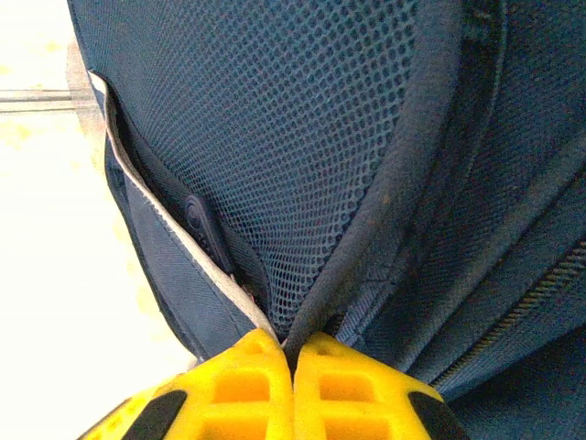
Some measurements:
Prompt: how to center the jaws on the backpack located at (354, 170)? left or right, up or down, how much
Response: right by 1.2 cm, then up by 4.8 cm

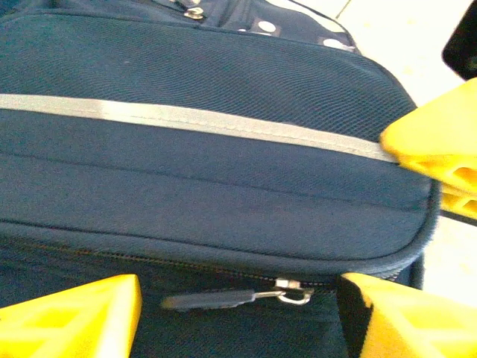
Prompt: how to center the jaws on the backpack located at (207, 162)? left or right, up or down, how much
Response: left by 1.2 cm, then up by 2.9 cm

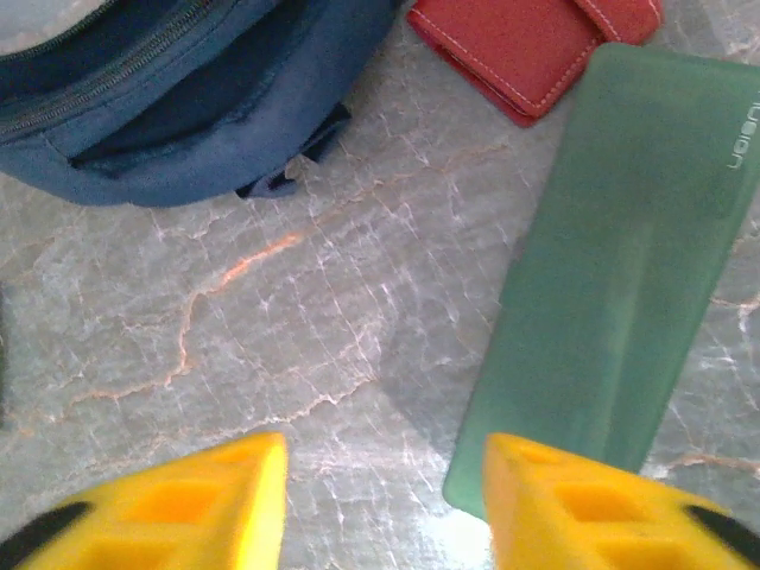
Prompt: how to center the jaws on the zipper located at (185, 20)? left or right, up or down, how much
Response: left by 7.5 cm, then up by 8.5 cm

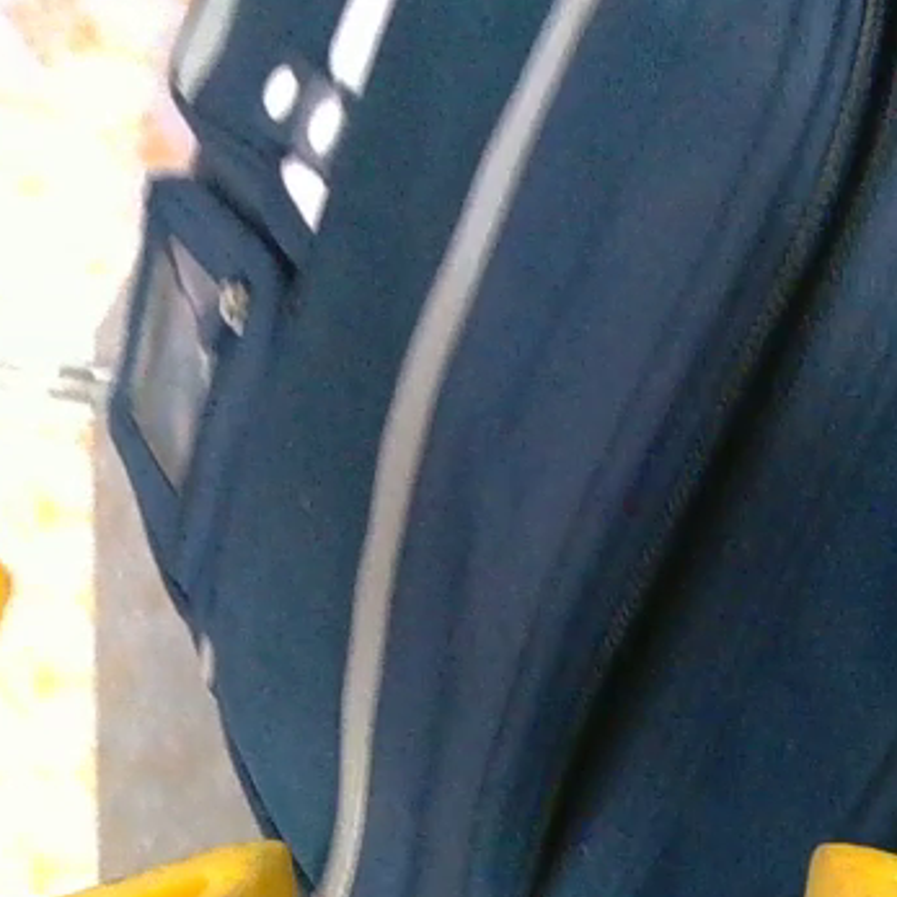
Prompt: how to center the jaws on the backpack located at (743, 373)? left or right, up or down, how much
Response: right by 2.9 cm, then up by 2.4 cm

